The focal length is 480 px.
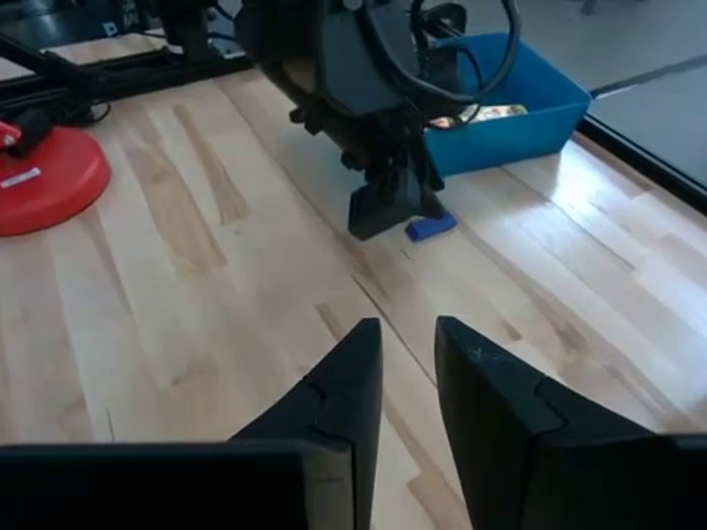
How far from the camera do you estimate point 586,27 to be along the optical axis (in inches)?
112.78

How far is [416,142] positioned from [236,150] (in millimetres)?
255

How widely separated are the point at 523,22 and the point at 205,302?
10.256 feet

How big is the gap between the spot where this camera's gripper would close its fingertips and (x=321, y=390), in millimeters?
42

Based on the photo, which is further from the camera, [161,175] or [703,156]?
[703,156]

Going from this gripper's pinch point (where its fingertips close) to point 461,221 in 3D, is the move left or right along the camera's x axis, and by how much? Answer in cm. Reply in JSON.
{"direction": "right", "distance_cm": 9.2}

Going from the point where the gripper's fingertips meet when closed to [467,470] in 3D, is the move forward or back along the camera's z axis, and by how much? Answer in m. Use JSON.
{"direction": "back", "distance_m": 0.022}

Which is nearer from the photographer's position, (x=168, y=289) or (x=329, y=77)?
(x=329, y=77)

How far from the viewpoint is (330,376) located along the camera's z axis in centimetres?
7.7

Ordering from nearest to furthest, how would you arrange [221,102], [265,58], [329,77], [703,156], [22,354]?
[329,77]
[265,58]
[22,354]
[221,102]
[703,156]

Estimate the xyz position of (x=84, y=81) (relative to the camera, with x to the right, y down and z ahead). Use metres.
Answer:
(-0.320, -0.219, 0.583)

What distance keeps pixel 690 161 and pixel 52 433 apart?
237.4 cm

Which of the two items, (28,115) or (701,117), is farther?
(701,117)

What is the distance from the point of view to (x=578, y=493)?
51mm

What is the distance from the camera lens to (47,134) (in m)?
0.505

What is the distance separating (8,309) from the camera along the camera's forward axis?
0.398m

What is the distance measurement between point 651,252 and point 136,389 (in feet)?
1.509

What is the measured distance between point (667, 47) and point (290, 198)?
3.126m

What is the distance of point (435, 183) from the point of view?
45.0 centimetres

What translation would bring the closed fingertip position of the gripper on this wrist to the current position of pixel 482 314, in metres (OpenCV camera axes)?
(0.092, 0.023, 0.287)

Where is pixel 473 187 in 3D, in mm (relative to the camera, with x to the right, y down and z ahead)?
(127, -82, 507)

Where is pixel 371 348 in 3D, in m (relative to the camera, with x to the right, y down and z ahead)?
(0.003, 0.015, 0.089)

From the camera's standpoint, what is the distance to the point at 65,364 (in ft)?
1.197

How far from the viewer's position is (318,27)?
260 millimetres

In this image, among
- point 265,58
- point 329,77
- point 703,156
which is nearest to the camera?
point 329,77

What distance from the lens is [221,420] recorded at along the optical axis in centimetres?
33.5

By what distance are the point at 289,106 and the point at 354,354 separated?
57.3 cm
